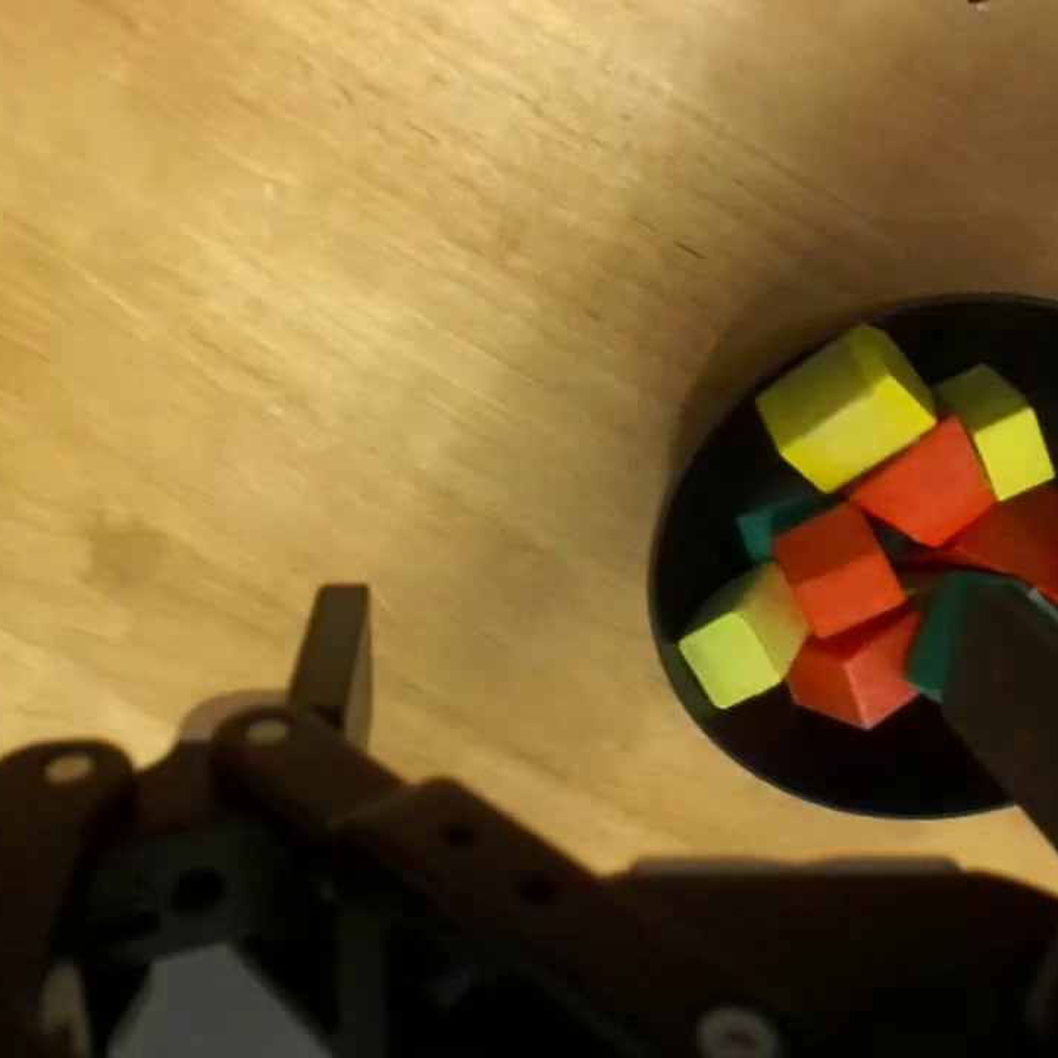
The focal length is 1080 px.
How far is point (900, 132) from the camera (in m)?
0.34
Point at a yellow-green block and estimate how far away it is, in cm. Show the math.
Location: (985, 401)
Edges: (966, 372), (1034, 486)
Span in the image = sqrt((1034 - 966)^2 + (486 - 372)^2) = 133 px
Real span: about 4.2 cm
Distance = focal length * real span / span in the image = 1080 * 4.2 / 133 = 34.1 cm
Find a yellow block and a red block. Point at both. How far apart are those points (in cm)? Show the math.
Yellow block: pixel (848, 409), depth: about 32.2 cm
Red block: pixel (829, 556), depth: about 33.7 cm
Gap in the image plane: about 4.4 cm
Depth gap = 33.7 - 32.2 = 1.5 cm
Straight-line distance = sqrt(gap in the image plane^2 + depth gap^2) = sqrt(4.4^2 + 1.5^2) = 4.6 cm
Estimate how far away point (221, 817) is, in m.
0.11
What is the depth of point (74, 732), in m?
0.45
